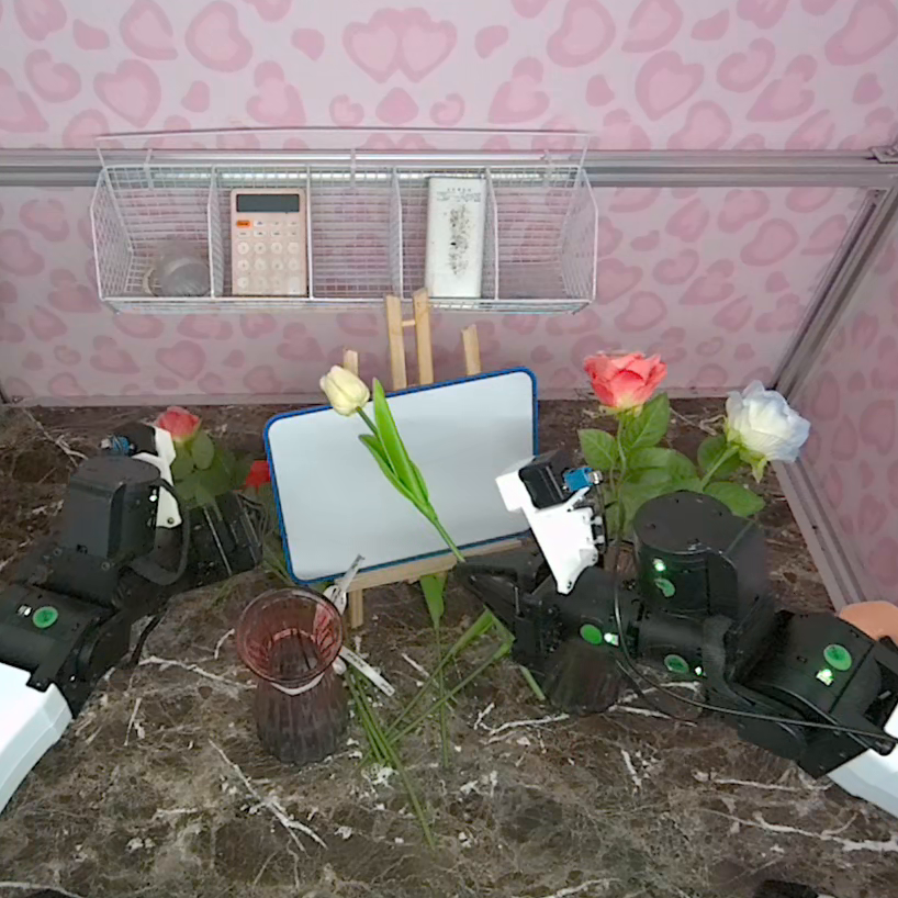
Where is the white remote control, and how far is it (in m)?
(456, 210), 0.939 m
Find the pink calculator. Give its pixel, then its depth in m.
(269, 228), 0.956 m
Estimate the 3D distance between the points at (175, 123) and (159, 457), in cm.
47.5
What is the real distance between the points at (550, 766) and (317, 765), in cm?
25.0
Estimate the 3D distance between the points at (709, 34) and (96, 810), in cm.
105.2
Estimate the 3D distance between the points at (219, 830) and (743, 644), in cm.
57.6
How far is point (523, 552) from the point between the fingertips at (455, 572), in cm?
6.5
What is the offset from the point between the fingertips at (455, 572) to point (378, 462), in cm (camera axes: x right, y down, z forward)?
-6.0, -8.7, 2.9
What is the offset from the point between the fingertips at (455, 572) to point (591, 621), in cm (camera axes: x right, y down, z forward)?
7.9, 2.1, -9.5
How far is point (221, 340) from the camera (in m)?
1.194
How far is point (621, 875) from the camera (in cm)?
81.3
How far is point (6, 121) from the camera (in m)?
0.949
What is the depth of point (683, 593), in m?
0.485
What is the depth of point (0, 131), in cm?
95.6
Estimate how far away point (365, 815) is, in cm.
85.1
